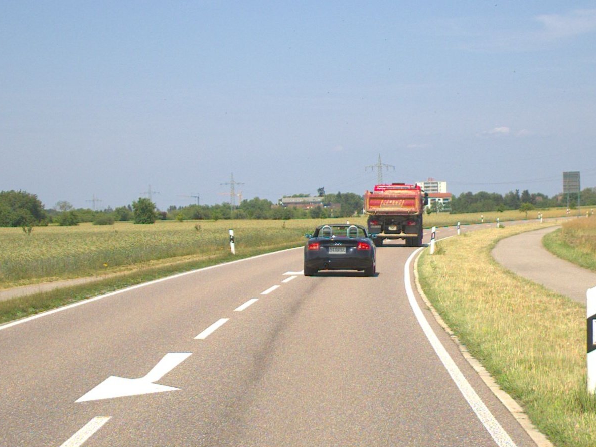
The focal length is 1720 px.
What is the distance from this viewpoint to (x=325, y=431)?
12.1 metres

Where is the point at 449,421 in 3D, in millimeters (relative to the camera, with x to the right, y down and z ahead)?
(1121, 1454, 12671)

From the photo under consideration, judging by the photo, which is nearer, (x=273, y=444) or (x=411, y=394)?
(x=273, y=444)

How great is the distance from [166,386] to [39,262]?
141 ft

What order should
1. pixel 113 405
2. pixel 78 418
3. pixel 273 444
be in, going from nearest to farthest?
pixel 273 444, pixel 78 418, pixel 113 405

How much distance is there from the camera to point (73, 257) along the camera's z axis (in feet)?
207

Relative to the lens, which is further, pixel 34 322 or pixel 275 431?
pixel 34 322

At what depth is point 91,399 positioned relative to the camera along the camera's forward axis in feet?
46.1

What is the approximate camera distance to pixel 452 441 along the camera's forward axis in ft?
38.3

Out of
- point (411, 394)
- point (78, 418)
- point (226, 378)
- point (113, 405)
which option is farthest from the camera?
point (226, 378)

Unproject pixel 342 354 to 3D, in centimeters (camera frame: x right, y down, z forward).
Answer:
(48, 141, 1845)

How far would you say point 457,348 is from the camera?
1937cm

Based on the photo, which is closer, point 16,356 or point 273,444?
point 273,444

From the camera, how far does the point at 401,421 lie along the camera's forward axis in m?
12.6

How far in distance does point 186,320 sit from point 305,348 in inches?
198

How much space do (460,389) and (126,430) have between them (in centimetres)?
403

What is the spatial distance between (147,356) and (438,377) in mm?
3417

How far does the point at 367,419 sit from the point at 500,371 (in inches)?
158

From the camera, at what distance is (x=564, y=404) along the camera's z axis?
1332cm

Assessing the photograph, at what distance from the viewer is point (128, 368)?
1680cm

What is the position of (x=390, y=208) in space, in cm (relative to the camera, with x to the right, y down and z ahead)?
(427, -69, 7934)

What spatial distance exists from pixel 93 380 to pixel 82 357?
255 centimetres

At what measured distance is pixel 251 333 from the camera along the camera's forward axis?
21.5 metres
